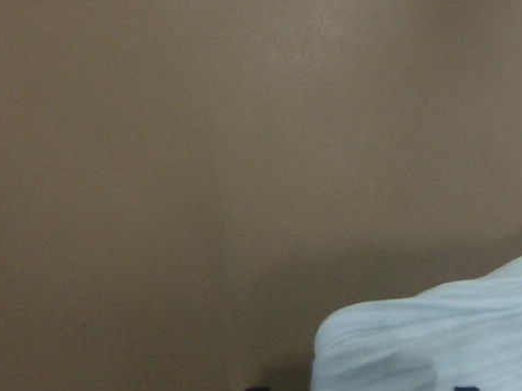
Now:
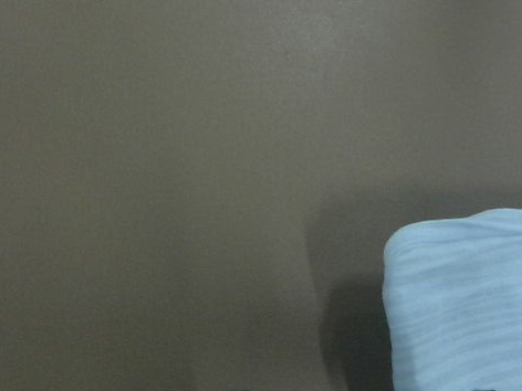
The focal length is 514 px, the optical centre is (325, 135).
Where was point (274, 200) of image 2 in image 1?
[201, 268]
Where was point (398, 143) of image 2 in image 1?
[353, 193]
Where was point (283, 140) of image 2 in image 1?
[216, 196]
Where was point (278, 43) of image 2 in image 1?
[216, 81]
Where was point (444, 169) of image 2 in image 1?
[405, 222]
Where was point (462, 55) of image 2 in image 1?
[433, 87]
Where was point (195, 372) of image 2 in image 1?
out of view
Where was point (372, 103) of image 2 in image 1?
[324, 147]
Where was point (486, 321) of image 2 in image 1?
out of view
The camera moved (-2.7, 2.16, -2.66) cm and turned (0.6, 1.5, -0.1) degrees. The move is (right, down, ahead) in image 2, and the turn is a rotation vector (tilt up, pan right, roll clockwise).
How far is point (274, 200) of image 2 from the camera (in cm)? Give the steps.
Match in image 1: (201, 268)
Lens distortion: small
Corrected for the turn = (201, 268) rotated by (-0.6, -1.5, 0.1) degrees = (186, 274)
Disparity in x = 186 − 274 = -88 px
Pixels from centre = 186 − 325 = -139 px
Depth = (focal length × move right − pixels from centre × move ahead) ÷ disparity = (514 × (-2.7) − (-139) × (-2.66)) ÷ (-88) = (-1387.8 − 369.74) ÷ (-88) = -1757.54 ÷ (-88) = 20.0 cm
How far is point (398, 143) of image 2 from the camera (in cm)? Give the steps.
Match in image 1: (353, 193)
Lens distortion: small
Corrected for the turn = (353, 193) rotated by (-0.6, -1.5, 0.1) degrees = (339, 198)
Disparity in x = 339 − 398 = -59 px
Pixels from centre = 339 − 325 = 14 px
Depth = (focal length × move right − pixels from centre × move ahead) ÷ disparity = (514 × (-2.7) − 14 × (-2.66)) ÷ (-59) = (-1387.8 − (-37.24)) ÷ (-59) = -1350.56 ÷ (-59) = 22.9 cm
